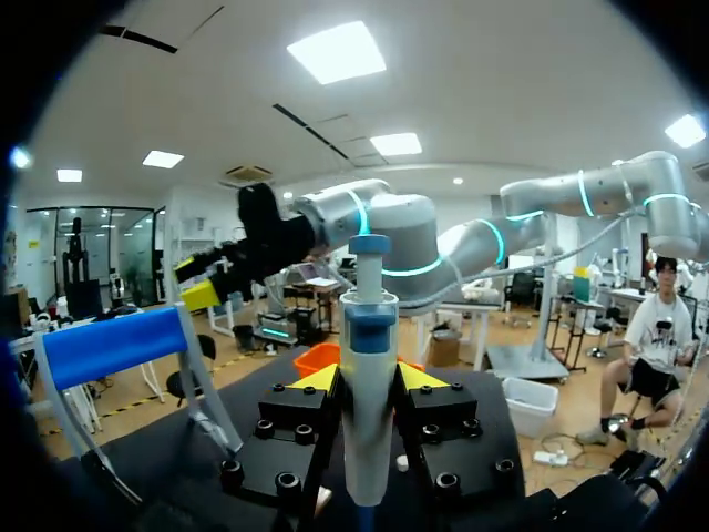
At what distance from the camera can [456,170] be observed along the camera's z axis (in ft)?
11.180

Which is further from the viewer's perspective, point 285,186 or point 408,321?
point 285,186

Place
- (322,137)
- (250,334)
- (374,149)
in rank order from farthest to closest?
1. (374,149)
2. (322,137)
3. (250,334)

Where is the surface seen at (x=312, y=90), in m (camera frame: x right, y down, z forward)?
(-0.482, -1.713, 1.621)

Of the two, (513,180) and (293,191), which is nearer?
(513,180)

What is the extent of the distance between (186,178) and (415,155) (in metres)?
4.158

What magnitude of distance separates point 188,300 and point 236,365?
2.351 m

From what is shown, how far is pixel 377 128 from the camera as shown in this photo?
243.3 centimetres

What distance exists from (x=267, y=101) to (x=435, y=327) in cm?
302.2

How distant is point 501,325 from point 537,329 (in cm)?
64.9

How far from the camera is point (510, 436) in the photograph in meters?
0.323

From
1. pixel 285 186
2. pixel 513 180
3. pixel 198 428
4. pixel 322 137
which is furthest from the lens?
pixel 285 186

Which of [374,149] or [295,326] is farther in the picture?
[374,149]

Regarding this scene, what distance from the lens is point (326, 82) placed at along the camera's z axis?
1.461 m

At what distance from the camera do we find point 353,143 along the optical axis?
2.889 metres

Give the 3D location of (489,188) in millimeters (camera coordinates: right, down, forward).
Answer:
(2591, -1838, 4203)

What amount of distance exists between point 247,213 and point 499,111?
8.763ft

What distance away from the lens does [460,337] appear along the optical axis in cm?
216.3

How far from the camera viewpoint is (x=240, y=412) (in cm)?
40.5

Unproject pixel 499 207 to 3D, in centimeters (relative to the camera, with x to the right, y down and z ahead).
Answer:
(303.4, -156.4, 457.0)

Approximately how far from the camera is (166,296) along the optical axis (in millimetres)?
3501

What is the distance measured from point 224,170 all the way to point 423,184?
12.503ft

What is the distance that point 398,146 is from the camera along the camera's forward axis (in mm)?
2854
